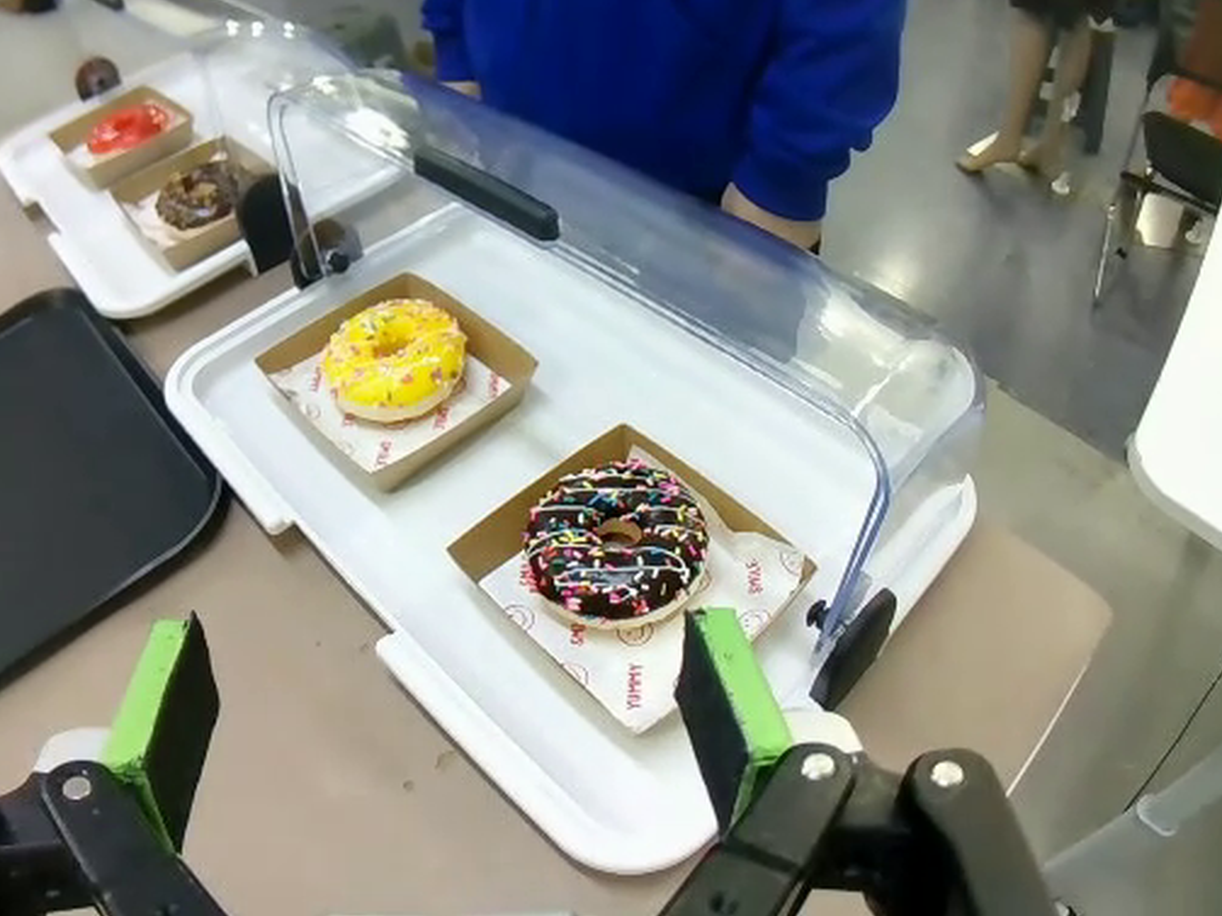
> What's the z-distance of the yellow donut near x=394, y=360 from the camera?
About 0.544m.
> What's the actual width across the yellow donut near x=394, y=360?
About 0.089m.
